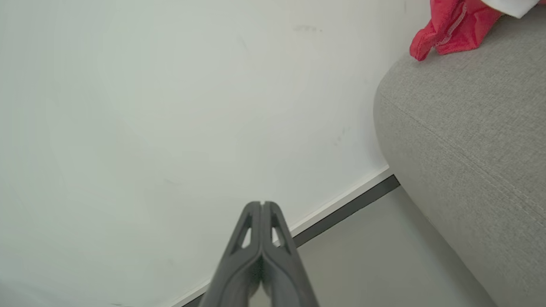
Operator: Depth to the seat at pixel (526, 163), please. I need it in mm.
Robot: 211 millimetres.
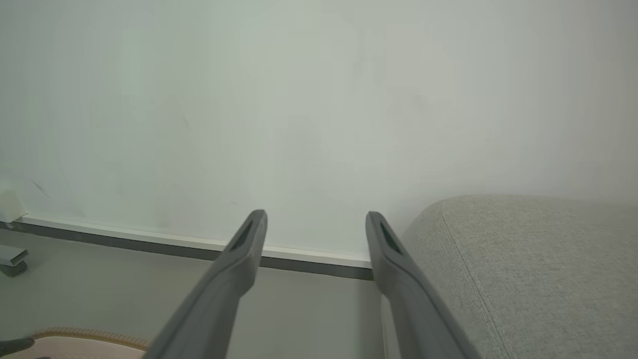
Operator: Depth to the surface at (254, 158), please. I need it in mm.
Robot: 507 millimetres.
